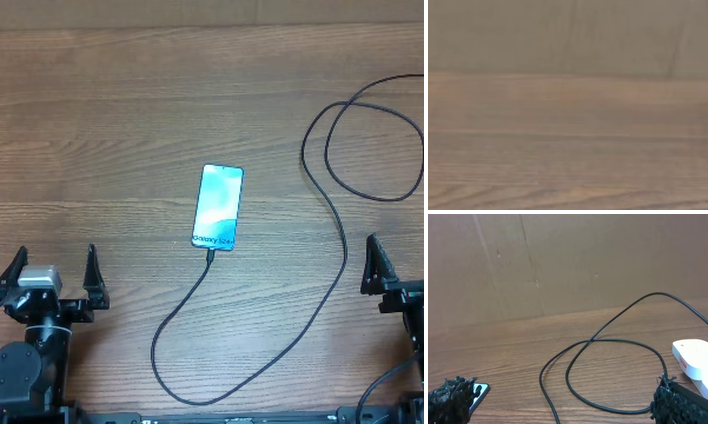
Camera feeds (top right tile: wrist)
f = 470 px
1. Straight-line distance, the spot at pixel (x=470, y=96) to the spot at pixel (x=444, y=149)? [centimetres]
12.4
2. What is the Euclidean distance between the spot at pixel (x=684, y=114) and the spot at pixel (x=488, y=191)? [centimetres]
28.4
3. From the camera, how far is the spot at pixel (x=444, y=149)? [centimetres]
43.9
